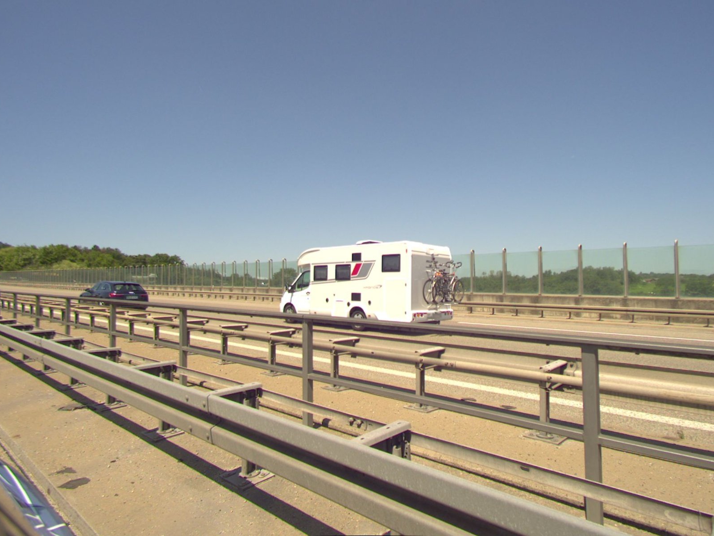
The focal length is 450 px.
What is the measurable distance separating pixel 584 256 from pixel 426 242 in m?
12.8

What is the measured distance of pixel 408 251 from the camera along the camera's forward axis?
13.1 meters

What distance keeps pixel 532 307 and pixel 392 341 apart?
385 centimetres

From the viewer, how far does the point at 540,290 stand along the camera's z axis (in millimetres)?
12209

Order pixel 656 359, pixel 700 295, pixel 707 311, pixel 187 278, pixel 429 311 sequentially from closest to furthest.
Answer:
pixel 656 359
pixel 429 311
pixel 707 311
pixel 700 295
pixel 187 278

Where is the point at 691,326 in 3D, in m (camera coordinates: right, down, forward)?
(13.51, 2.30, 17.50)

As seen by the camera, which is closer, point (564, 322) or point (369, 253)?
point (369, 253)

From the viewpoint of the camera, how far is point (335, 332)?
1439 centimetres

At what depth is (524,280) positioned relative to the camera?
1124cm

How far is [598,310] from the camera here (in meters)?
19.9

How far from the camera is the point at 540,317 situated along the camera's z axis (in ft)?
73.0

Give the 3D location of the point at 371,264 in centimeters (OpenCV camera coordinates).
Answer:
(48, -10, 1415)

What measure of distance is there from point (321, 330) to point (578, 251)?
14.3 meters

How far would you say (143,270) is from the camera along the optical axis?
58887 millimetres

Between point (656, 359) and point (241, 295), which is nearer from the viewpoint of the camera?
point (656, 359)

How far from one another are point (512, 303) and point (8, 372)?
10225 mm

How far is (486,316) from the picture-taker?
11292 millimetres

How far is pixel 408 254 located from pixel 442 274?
4.35 feet

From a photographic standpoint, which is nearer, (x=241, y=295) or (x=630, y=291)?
(x=630, y=291)

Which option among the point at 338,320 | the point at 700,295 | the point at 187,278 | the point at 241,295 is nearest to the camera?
the point at 338,320

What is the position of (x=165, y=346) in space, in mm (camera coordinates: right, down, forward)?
(-4021, 1613, 9530)

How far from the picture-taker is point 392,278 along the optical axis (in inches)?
531

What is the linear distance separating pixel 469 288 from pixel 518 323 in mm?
1949
